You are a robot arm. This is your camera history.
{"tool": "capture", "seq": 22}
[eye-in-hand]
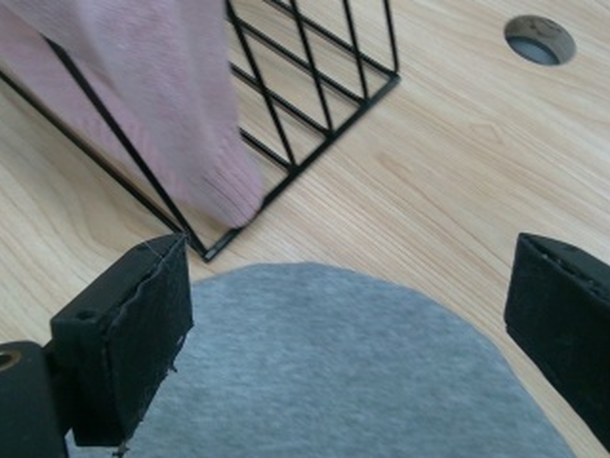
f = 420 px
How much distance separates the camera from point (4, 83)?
0.235 meters.
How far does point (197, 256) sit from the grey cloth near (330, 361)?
0.078 meters.
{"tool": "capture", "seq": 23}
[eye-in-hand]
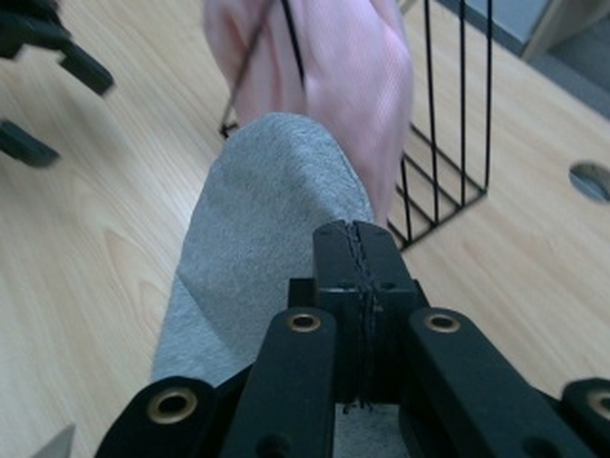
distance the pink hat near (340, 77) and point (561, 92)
0.360 meters.
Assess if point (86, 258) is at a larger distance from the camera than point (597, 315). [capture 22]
Yes.
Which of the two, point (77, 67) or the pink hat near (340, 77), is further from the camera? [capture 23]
Point (77, 67).
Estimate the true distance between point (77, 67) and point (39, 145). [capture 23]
0.091 meters.
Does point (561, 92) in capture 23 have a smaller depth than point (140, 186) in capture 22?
No.
